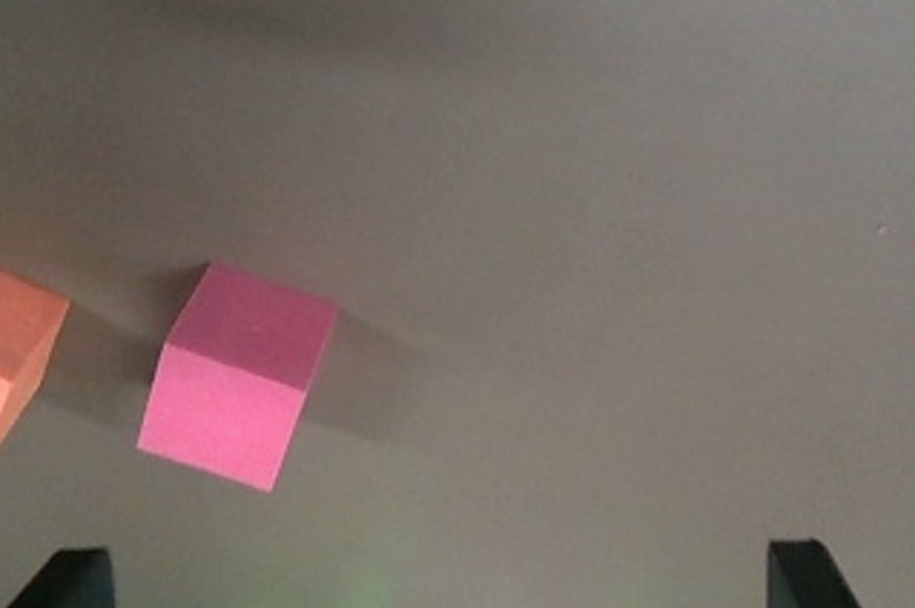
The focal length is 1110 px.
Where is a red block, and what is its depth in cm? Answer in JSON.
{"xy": [239, 374], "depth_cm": 44.0}
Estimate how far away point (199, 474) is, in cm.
54.8
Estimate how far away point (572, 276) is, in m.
0.47
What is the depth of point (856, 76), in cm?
42.3
